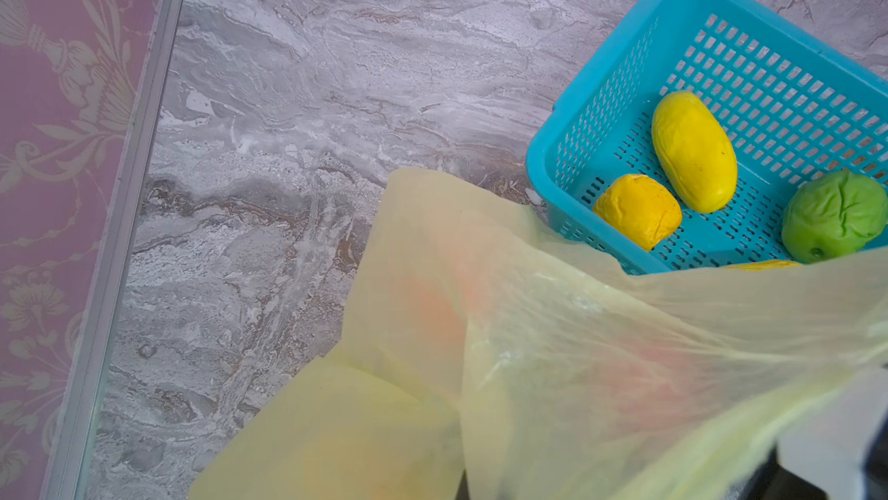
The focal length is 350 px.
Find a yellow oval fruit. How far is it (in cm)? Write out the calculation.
Position in the image: (694, 150)
Endpoints: (666, 96), (723, 206)
Size in the image = sqrt((723 - 666)^2 + (206 - 96)^2) = 124 px
True size ≈ 11.5 cm
Depth = focal length * true size / size in the image = 350 * 11.5 / 124 = 32.5 cm
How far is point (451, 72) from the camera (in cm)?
39.2
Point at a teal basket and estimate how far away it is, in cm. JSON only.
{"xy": [809, 116], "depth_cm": 32.1}
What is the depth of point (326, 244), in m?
0.331
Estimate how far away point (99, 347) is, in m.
0.296
